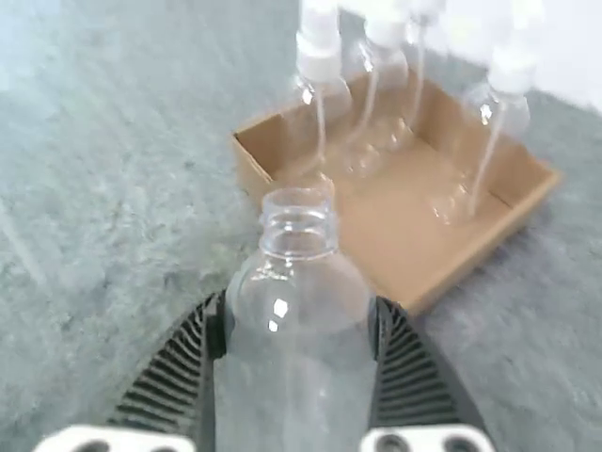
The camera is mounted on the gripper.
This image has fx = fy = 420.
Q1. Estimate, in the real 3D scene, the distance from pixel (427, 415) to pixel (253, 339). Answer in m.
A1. 0.052 meters

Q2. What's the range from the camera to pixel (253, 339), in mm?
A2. 118 millimeters

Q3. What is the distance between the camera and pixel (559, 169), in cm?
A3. 37.6 centimeters

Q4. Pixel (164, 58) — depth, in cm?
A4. 43.7 centimeters

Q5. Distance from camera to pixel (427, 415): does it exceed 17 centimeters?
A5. no

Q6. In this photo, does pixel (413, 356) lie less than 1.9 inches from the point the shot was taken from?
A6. no

